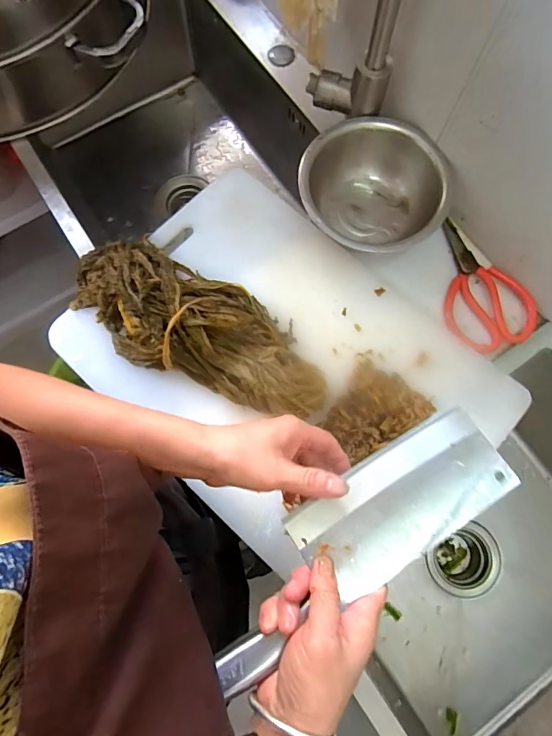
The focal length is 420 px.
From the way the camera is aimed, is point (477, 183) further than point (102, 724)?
Yes

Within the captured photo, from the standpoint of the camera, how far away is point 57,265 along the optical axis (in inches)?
49.10

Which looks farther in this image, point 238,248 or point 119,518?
point 238,248

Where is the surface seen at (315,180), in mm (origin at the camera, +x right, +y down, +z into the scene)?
(50, -237, 533)

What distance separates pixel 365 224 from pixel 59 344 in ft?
1.35

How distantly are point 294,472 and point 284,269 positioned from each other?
29.3 centimetres

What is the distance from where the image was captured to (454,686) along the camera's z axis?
568 mm

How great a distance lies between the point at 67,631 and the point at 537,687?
2.125 ft

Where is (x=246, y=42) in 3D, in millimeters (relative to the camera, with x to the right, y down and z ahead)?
(-44, -487, 627)

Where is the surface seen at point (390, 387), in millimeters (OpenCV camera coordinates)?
(127, 21, 465)

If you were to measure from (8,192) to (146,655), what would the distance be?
3.578ft

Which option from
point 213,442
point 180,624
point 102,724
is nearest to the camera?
point 102,724

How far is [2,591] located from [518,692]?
67.4 cm

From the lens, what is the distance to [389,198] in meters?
0.56

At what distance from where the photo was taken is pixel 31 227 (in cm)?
120.4

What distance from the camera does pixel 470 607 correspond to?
0.59m

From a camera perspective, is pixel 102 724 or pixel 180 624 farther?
pixel 180 624

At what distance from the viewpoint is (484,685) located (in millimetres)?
561

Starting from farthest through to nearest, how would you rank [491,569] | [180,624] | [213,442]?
[491,569] → [213,442] → [180,624]

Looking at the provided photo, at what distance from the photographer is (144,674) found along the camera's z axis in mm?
220

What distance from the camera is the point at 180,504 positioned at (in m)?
0.40

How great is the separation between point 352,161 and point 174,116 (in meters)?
0.47

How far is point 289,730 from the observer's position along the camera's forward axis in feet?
0.85
